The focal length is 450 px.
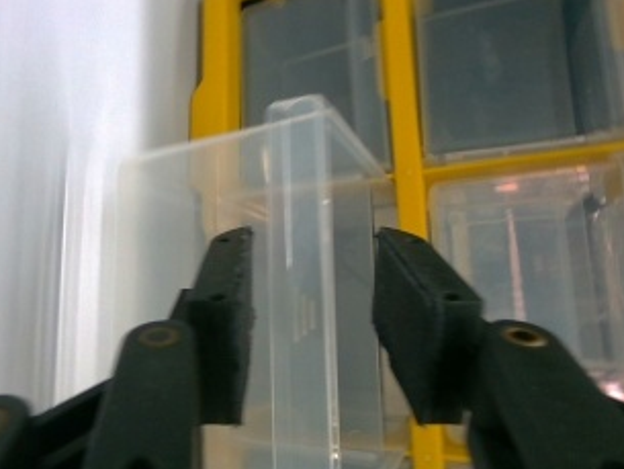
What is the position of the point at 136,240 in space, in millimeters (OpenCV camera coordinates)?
(-79, 3, 194)

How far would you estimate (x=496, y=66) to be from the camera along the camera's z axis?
20.7 centimetres

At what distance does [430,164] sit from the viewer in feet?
0.68

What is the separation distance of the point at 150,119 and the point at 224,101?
0.138 ft

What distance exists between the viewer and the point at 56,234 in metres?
0.15

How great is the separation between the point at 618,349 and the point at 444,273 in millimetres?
135

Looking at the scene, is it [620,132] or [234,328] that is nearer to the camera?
[234,328]

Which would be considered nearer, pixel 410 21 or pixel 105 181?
pixel 105 181

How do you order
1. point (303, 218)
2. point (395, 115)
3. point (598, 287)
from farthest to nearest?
point (395, 115)
point (598, 287)
point (303, 218)

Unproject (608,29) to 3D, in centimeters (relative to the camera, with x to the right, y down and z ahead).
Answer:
(11.5, -8.0, 18.2)

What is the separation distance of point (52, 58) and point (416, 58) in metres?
0.16

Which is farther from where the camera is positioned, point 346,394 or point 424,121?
point 424,121

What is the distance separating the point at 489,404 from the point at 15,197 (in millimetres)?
151

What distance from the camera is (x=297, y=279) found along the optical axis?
110mm

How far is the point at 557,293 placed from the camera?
0.614ft

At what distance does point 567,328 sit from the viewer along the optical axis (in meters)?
0.18

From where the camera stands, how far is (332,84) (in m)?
0.23

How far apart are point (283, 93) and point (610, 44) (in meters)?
0.14

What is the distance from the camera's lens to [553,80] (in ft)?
0.65

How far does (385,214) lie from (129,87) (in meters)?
0.13

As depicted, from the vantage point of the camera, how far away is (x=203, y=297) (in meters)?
0.07

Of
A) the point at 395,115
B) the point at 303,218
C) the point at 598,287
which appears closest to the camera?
the point at 303,218

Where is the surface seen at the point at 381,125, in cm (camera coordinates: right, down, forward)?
(3.2, -5.1, 21.2)
